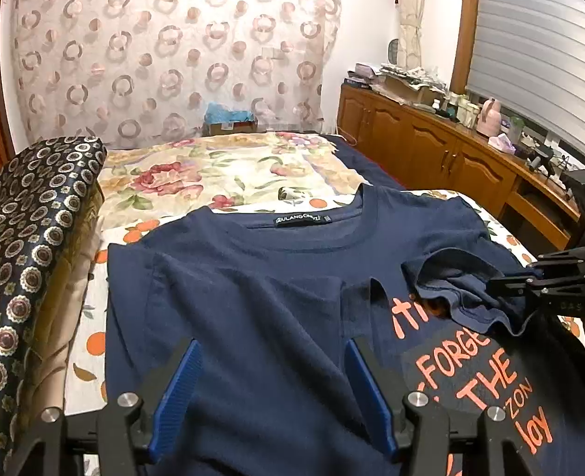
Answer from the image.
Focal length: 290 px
(1) Straight-line distance, the surface at x=321, y=155 to the surface at x=354, y=89? Round it. Answer in a sentence.
Solution: My estimate is 1.1 metres.
(2) Need depth of the surface at x=55, y=115 from the camera. Round it. Answer in a sentence.
Solution: It's about 1.3 metres away.
(3) Judging from the image, how far is the bed at pixel x=221, y=179 from the surface at x=464, y=96? Round it. Answer in a sentence.
Solution: It comes to 1.6 metres.
